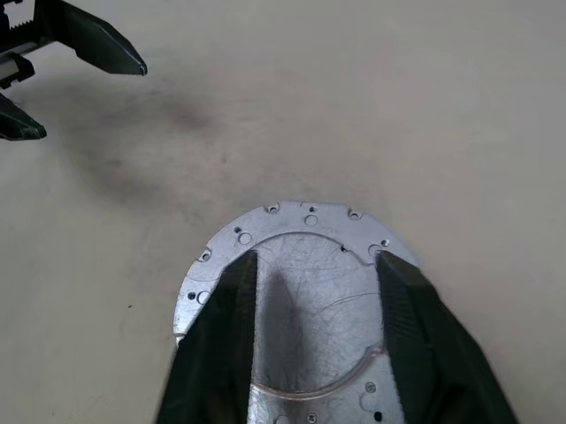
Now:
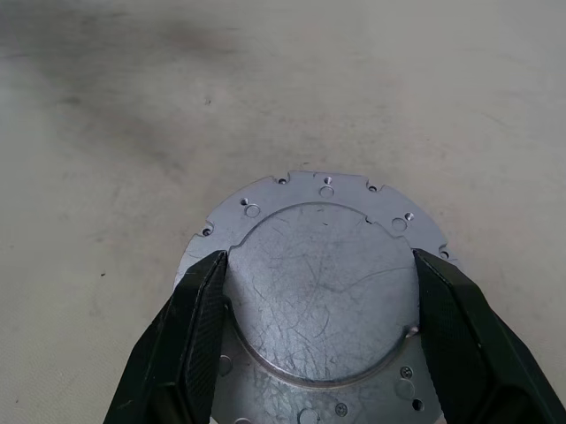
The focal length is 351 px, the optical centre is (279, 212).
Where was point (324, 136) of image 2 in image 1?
[321, 187]
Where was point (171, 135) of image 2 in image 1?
[191, 189]
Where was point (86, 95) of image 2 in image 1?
[124, 158]
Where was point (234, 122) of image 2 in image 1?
[245, 177]
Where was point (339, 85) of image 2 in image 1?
[336, 143]
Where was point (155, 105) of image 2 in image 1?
[180, 165]
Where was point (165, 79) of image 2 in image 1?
[189, 143]
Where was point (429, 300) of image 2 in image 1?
on the gripper
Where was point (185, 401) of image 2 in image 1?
on the gripper
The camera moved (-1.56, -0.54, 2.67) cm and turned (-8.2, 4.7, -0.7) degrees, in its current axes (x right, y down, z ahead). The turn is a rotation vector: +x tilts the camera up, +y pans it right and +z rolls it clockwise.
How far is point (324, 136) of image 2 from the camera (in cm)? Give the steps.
Same point in image 1: (321, 187)
Lens distortion: small
Without the rotation = (321, 187) rotated by (8.2, -4.7, 0.7) degrees = (293, 136)
Parallax in x = 293 - 324 = -31 px
Pixels from centre = 293 - 279 = 14 px
Depth = (focal length * move right - pixels from centre * move ahead) / parallax = (351 * (-1.56) - 14 * 2.67) / (-31) = (-547.56 - 37.38) / (-31) = -584.94 / (-31) = 18.9 cm
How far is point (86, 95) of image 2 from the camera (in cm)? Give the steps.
Same point in image 1: (124, 158)
Lens distortion: small
Without the rotation = (124, 158) rotated by (8.2, -4.7, 0.7) degrees = (83, 99)
Parallax in y = 99 - 95 = 4 px, too small to triangulate
Estimated depth ≈ 20.7 cm
